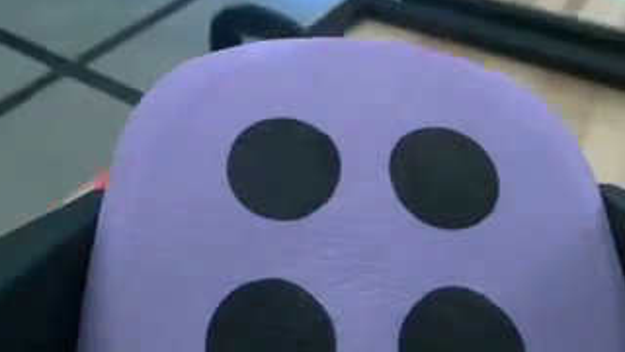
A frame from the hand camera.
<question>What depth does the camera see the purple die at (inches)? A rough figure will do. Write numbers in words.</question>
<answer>three inches</answer>
